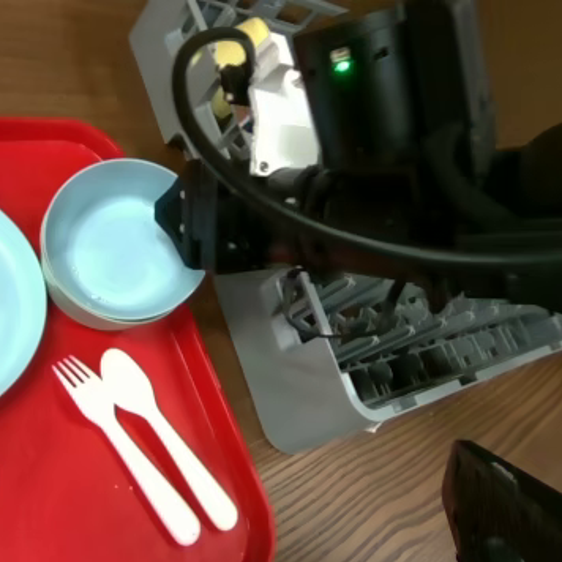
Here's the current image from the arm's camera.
Compared with the jaws, the fork at column 119, row 441 is off to the left.
To be level with the fork at column 119, row 441, the gripper must still advance 0.205 m.
